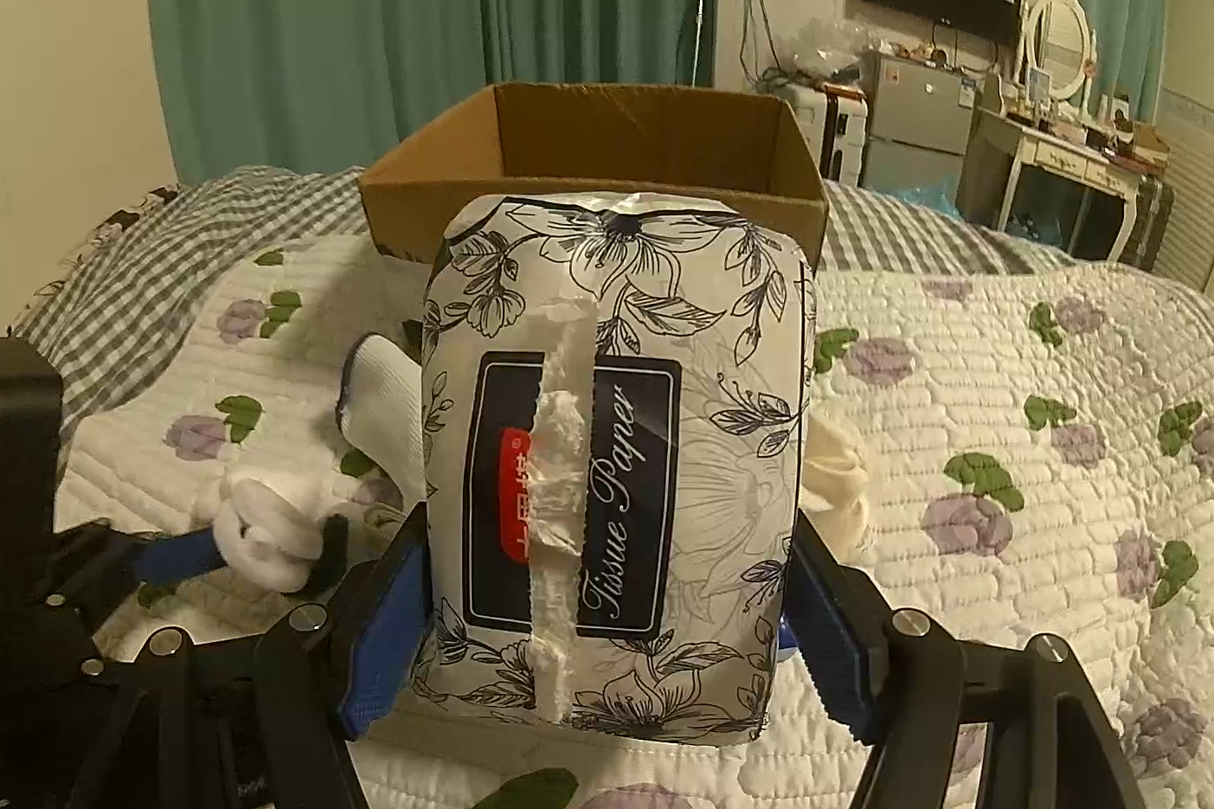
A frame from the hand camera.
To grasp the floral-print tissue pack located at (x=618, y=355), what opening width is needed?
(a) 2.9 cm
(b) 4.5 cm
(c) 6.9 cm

c

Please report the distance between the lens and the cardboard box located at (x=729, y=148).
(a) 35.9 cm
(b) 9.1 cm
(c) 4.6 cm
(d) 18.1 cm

a

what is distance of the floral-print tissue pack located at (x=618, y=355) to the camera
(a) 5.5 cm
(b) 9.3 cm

b

